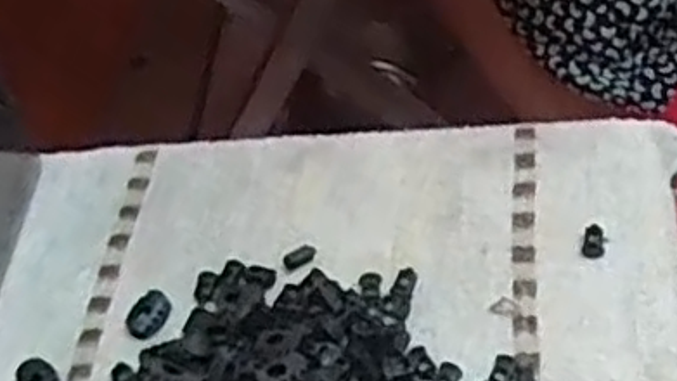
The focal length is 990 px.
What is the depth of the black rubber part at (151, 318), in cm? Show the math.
Opposite edges: (166, 295), (131, 336)
Real size ~ 2.5 cm
Size in the image = sqrt((166 - 131)**2 + (336 - 295)**2) = 54 px
Distance from the camera = focal length * real size / size in the image = 990 * 2.5 / 54 = 45.8 cm
